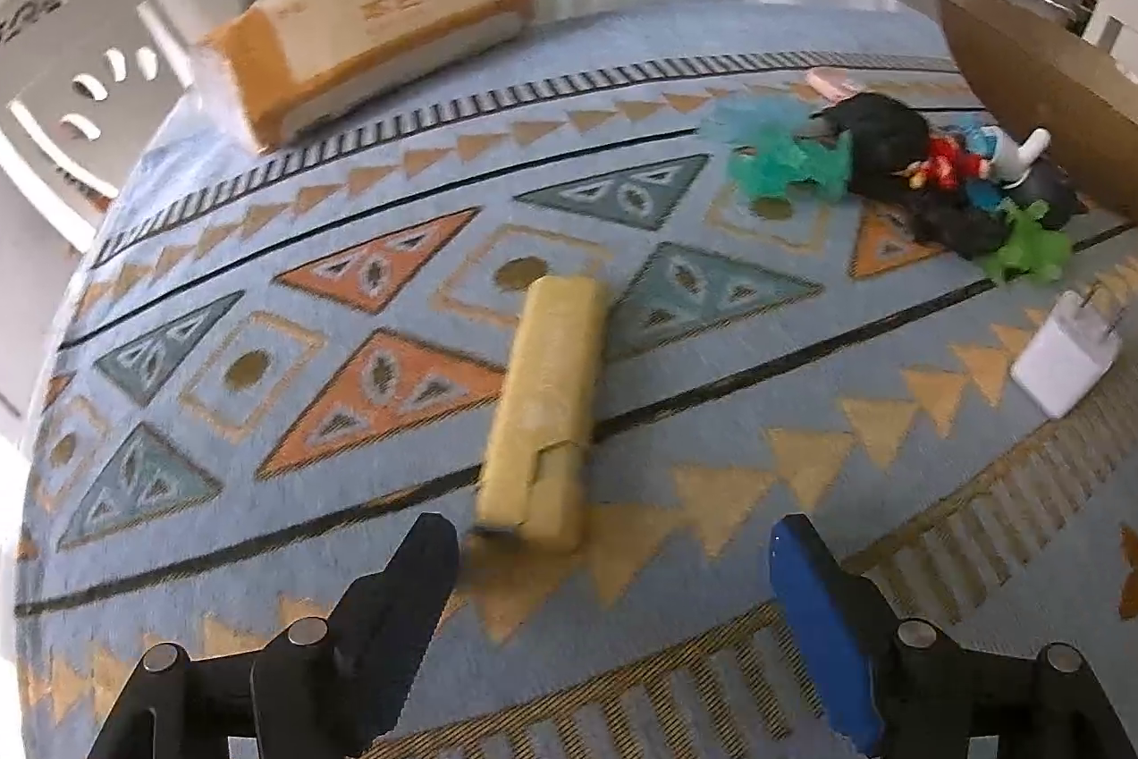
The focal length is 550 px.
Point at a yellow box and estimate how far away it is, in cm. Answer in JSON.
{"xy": [543, 408], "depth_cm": 13.3}
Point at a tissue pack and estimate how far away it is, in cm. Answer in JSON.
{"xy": [372, 32], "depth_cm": 22.9}
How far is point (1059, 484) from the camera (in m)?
0.125
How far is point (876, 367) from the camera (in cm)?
15.3
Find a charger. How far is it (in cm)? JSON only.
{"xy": [1066, 364], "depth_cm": 12.8}
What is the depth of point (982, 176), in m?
0.172
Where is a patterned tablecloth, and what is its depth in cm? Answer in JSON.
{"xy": [495, 706], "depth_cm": 10.1}
